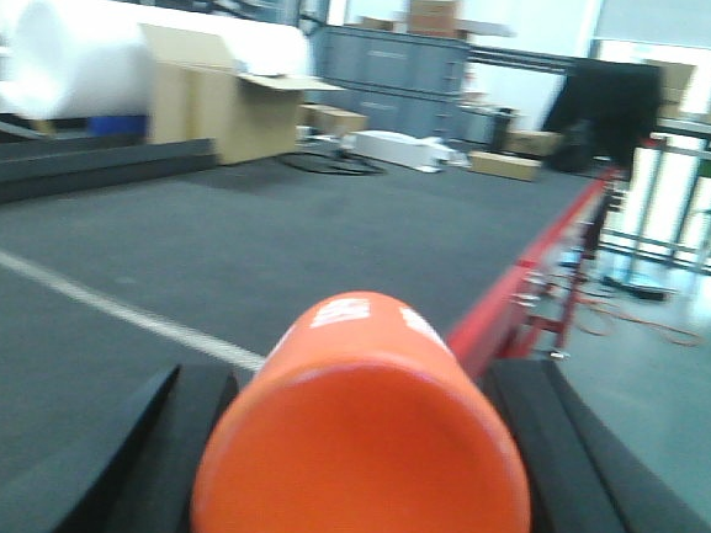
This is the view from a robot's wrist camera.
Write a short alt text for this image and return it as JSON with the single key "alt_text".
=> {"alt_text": "Robot gripper holding an orange rounded object over a dark work surface with cardboard boxes behind it"}
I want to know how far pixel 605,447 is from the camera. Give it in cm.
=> ~10 cm.
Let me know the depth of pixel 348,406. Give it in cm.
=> ~9 cm.
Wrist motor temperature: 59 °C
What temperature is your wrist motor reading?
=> 59 °C
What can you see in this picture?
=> A rounded object is held close to the camera between two dark gripper fingers, above a wide dark surface with boxes and a big white roll in the background.
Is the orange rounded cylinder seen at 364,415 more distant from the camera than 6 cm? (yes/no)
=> Yes.
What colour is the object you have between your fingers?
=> It is orange.
